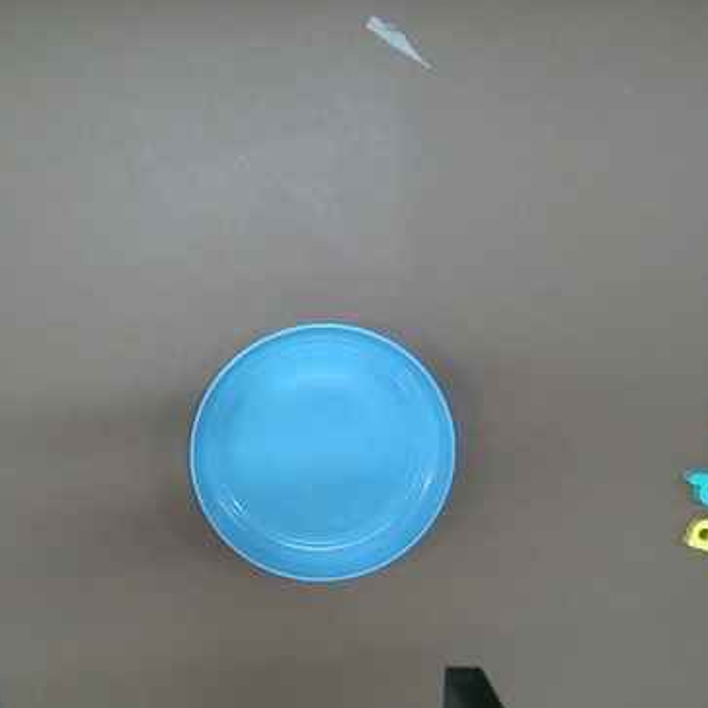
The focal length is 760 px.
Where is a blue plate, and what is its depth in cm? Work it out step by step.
Position in the image: (324, 437)
Endpoints: (192, 452), (453, 452)
Span in the image = 453 − 192 = 261 px
Actual span ≈ 19.5 cm
Distance from the camera = focal length × actual span / span in the image = 760 × 19.5 / 261 = 56.8 cm
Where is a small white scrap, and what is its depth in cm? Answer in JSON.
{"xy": [385, 30], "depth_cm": 53.4}
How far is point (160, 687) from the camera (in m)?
0.617
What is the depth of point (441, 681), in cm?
62.1
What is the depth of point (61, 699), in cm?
61.7
